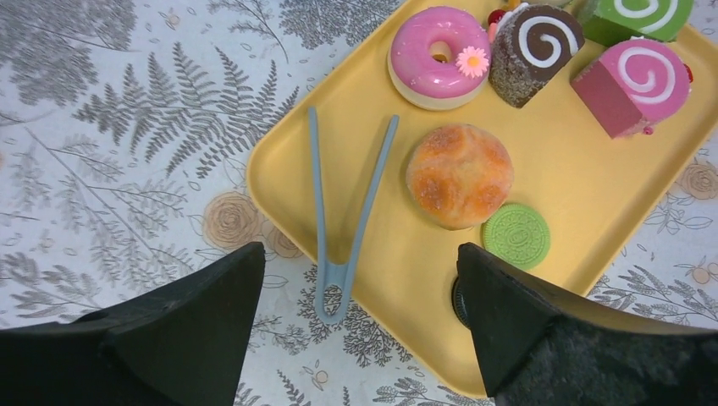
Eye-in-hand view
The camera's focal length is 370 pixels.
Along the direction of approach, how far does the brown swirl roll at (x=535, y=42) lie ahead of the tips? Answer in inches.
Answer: 5.8 inches.
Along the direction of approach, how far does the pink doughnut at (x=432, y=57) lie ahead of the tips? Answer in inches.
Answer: 5.6 inches.
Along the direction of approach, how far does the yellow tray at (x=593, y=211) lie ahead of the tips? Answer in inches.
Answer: 3.0 inches.
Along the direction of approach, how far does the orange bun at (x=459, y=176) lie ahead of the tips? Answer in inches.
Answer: 2.7 inches.
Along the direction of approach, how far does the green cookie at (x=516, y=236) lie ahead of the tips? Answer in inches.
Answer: 2.2 inches.
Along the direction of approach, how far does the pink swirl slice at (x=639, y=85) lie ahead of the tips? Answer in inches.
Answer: 4.9 inches.
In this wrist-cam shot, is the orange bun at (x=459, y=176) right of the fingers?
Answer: Yes.
